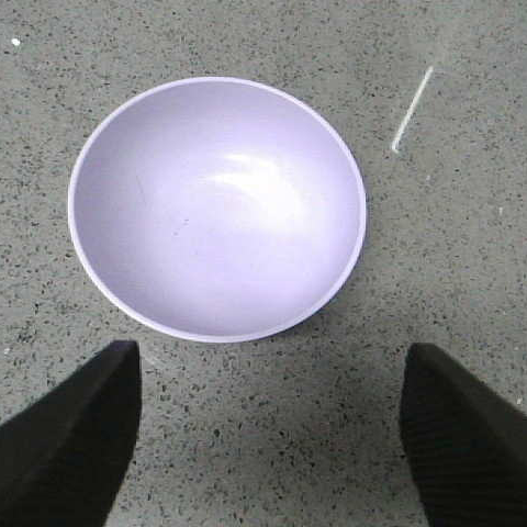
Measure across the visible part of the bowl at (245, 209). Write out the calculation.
Actual size ≈ 13.1 cm
Edge pixels: (68, 209), (365, 209)
Size in the image = 365 - 68 = 297 px
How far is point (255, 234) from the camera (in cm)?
29.3
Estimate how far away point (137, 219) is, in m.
0.276
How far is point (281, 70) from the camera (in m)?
0.353
